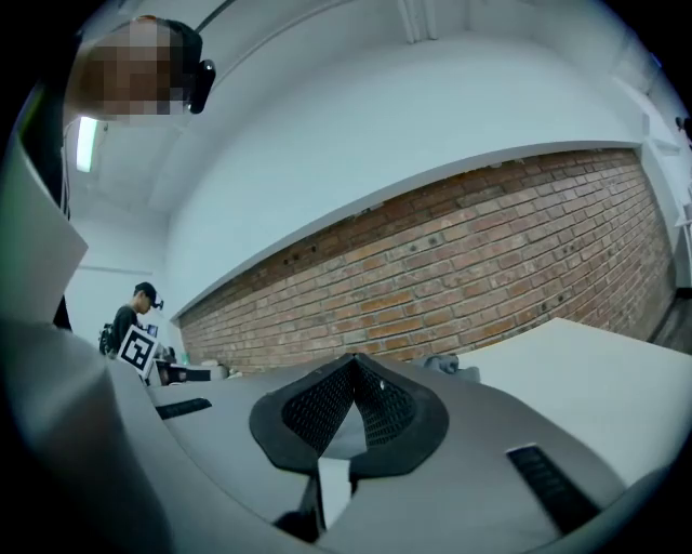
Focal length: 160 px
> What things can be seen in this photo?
There is a brick wall below a white wall, two people wearing dark caps, a black-and-white square marker, a lit ceiling light, a pale table, and a grey surface with a black gripper.
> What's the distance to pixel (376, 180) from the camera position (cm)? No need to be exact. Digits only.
57
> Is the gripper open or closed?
The gripper's black fingers meet at their tips, so it looks closed or nearly closed.
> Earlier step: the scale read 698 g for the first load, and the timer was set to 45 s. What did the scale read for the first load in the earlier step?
The scale read 698 g for the first load.
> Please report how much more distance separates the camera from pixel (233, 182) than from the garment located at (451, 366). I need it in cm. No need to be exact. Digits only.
56
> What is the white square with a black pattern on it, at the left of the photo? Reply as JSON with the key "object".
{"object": "fiducial marker"}
